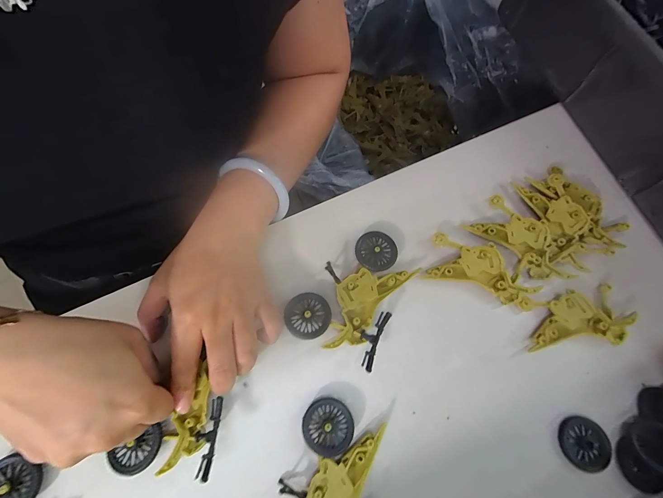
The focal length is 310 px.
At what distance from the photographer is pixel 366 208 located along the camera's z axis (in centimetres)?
30.0

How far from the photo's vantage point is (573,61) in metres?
0.317

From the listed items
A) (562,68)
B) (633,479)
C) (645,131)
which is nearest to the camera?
(633,479)

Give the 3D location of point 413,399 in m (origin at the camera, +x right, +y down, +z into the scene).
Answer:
(0.065, 0.120, 0.244)

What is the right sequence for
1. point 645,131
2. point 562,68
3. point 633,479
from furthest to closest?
1. point 562,68
2. point 645,131
3. point 633,479

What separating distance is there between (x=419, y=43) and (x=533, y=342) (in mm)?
659

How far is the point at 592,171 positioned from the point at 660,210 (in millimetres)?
70

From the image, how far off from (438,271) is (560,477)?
176mm

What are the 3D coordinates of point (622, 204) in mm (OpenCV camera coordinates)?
(308, -47, 324)

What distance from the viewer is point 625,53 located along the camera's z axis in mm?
271

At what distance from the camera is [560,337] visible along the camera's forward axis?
254 mm

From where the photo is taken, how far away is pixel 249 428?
0.233 meters

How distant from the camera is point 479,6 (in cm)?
56.1

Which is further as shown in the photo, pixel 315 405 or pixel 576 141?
pixel 576 141

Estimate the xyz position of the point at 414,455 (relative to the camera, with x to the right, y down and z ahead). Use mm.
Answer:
(63, 158, 234)

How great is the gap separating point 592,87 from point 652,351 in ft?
0.844

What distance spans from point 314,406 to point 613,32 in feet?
1.344

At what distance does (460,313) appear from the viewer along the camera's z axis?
270 millimetres

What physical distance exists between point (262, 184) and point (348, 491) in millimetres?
236

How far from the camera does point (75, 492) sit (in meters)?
0.212

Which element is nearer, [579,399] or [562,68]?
[579,399]

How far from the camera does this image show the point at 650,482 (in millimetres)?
230

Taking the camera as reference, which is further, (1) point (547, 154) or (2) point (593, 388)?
(1) point (547, 154)
